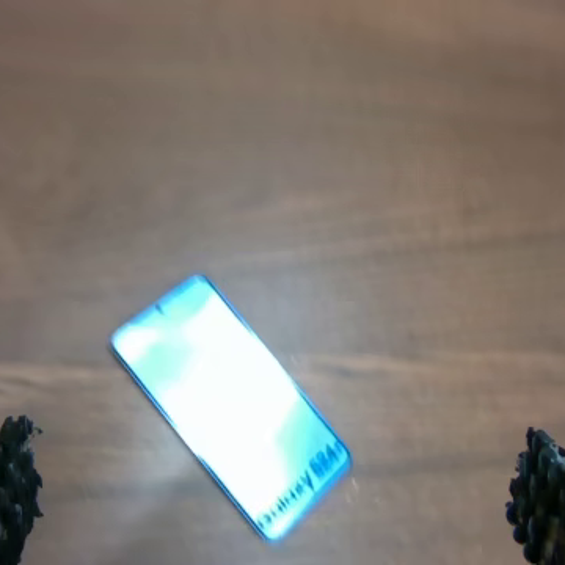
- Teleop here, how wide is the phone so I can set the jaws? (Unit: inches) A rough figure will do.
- 3in
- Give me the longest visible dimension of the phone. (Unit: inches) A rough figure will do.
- 6in
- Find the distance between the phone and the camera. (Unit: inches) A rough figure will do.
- 13in
